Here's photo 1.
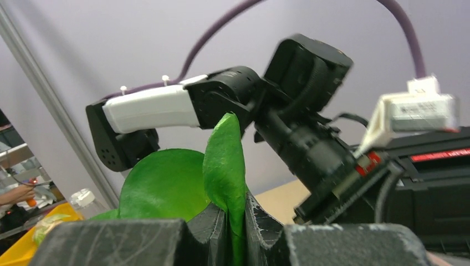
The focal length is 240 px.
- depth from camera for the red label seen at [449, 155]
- Roughly 15.5 in
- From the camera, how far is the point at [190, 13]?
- Roughly 26.3 in
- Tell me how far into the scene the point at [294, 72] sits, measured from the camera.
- Roughly 8.7 in
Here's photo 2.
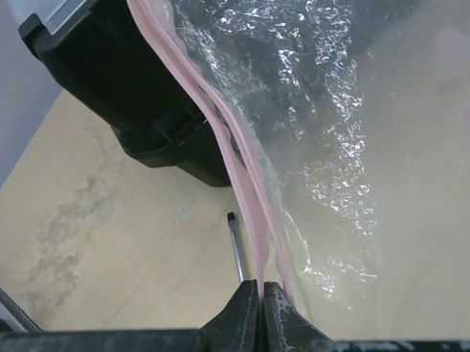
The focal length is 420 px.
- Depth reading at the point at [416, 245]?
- Roughly 11.8 in
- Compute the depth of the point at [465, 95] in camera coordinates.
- Roughly 12.9 in
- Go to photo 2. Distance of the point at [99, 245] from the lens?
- Roughly 18.7 in
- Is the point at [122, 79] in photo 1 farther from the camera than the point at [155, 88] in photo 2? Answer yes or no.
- Yes
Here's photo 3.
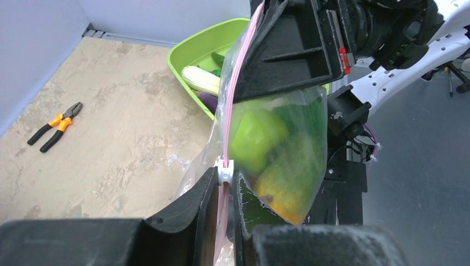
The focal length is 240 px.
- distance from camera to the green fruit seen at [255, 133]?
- Roughly 7.2 in
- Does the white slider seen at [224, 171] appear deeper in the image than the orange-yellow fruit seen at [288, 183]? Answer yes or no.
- No
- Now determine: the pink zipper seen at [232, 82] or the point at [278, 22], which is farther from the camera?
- The point at [278, 22]
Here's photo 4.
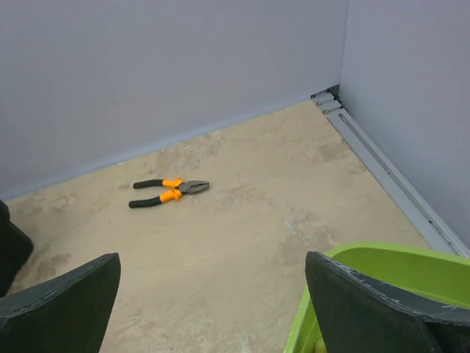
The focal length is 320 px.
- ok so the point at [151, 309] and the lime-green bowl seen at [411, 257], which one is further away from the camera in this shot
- The point at [151, 309]
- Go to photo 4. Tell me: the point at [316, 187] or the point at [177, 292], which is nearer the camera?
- The point at [177, 292]
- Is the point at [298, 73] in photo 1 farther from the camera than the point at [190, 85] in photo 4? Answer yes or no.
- No
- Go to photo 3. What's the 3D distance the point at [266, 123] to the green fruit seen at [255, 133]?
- Roughly 0.5 in
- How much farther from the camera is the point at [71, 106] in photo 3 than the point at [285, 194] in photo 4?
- 3.1 in
